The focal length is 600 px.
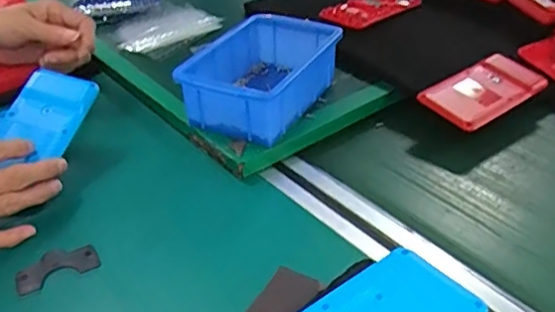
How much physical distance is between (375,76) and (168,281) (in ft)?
0.957

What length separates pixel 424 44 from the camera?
0.640 metres

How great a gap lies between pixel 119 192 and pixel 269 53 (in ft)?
0.663

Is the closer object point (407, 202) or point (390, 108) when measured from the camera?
point (407, 202)

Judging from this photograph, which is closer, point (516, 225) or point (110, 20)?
point (516, 225)

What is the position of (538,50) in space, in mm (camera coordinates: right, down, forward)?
(269, -109, 614)

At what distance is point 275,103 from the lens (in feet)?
1.583

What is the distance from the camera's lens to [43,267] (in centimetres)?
42.2

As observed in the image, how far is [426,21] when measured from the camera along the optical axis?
2.198 feet

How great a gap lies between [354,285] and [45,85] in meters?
0.332

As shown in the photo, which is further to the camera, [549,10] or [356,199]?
[549,10]

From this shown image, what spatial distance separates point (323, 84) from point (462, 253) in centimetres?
20.3

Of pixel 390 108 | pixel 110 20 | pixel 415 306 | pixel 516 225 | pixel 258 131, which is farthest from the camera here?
pixel 110 20

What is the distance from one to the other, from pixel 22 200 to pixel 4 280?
0.222 feet

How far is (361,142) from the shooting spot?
532 mm

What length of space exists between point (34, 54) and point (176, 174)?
214 mm

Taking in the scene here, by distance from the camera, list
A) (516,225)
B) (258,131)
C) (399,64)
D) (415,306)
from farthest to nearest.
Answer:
1. (399,64)
2. (258,131)
3. (516,225)
4. (415,306)

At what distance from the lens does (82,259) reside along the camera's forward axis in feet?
1.367

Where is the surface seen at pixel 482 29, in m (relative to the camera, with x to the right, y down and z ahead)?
(0.222, -0.137, 0.646)

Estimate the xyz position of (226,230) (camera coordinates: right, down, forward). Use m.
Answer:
(-0.050, 0.073, 0.589)

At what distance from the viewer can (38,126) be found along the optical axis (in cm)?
49.7

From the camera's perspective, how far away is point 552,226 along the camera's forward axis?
44.0 cm

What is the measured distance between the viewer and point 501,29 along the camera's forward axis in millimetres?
642
